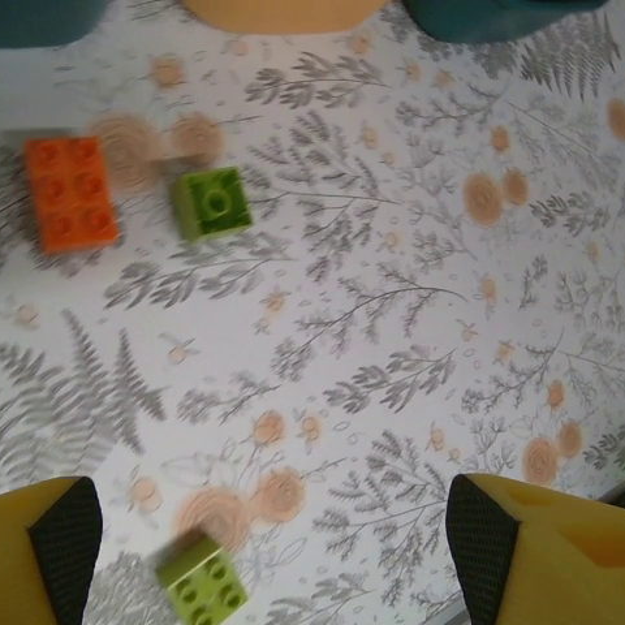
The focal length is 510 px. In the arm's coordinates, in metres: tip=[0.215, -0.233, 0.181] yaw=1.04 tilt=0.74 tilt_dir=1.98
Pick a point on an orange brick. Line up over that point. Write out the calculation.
Orange brick: pixel (67, 169)
Spot straight below the gripper: (104, 427)
Offset right in the picture ≈ -0.023 m
Offset up in the picture ≈ 0.115 m
Picture right, in the arm's axes = (cos(yaw), sin(yaw)) = (cos(1.04), sin(1.04)) = (0.506, 0.862)
Picture up, in the arm's axes = (-sin(yaw), cos(yaw)) = (-0.862, 0.506)
Move = offset right × picture right + offset up × picture up = -0.023 × (0.506, 0.862) + 0.115 × (-0.862, 0.506) = (-0.111, 0.038) m
New position = tip + move = (0.215, -0.233) + (-0.111, 0.038) = (0.104, -0.195) m
Distance to move = √((-0.111)² + 0.038²) = 0.117 m
Lined up before the move (within 0.02 m)? 0.117 ≥ 0.02, so no
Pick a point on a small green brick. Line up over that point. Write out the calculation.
Small green brick: pixel (199, 580)
Spot straight below the gripper: (104, 427)
Offset right in the picture ≈ 0.042 m
Offset up in the picture ≈ -0.071 m
Picture right, in the arm's axes = (cos(yaw), sin(yaw)) = (cos(1.04), sin(1.04)) = (0.506, 0.862)
Picture up, in the arm's axes = (-sin(yaw), cos(yaw)) = (-0.862, 0.506)
Move = offset right × picture right + offset up × picture up = 0.042 × (0.506, 0.862) + (-0.071) × (-0.862, 0.506) = (0.082, 0.000) m
New position = tip + move = (0.215, -0.233) + (0.082, 0.000) = (0.297, -0.233) m
Distance to move = √(0.082² + 0.000²) = 0.082 m
Lined up before the move (within 0.02 m)? 0.082 ≥ 0.02, so no
